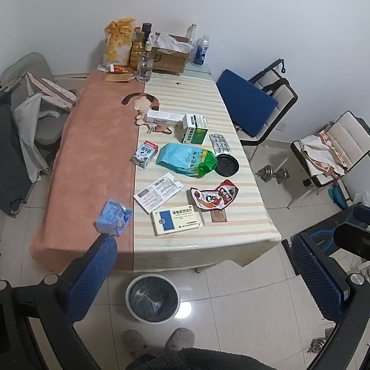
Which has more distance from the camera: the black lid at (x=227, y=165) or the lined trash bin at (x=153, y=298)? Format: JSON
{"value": "lined trash bin"}
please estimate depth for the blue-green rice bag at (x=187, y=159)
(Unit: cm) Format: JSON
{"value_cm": 69.7}
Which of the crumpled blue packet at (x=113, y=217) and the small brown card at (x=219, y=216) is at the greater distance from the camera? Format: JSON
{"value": "small brown card"}
